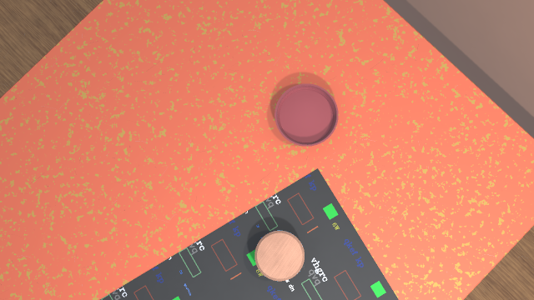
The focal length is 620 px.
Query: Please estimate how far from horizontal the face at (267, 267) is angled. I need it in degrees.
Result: 0°
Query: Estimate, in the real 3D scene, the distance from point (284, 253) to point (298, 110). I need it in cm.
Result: 26 cm
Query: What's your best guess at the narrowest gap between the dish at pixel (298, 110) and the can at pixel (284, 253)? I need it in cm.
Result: 15 cm
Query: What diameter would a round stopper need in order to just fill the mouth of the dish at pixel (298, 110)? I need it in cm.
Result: 11 cm
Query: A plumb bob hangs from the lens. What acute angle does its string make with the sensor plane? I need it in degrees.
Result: 83°
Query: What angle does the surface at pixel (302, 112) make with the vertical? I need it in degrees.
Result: 90°
